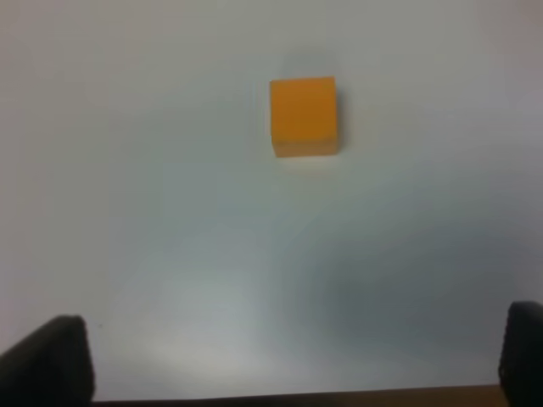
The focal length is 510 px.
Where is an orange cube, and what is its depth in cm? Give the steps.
Location: (303, 115)
Endpoints: (301, 78), (306, 156)
Span in pixels = √((306 − 301)² + (156 − 78)²) = 78 px
Real span ≈ 4.9 cm
Distance = focal length × real span ÷ span in pixels = 510 × 4.9 ÷ 78 = 32.0 cm
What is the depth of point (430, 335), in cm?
31.2
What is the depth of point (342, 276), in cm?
32.3
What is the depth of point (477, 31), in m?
0.34
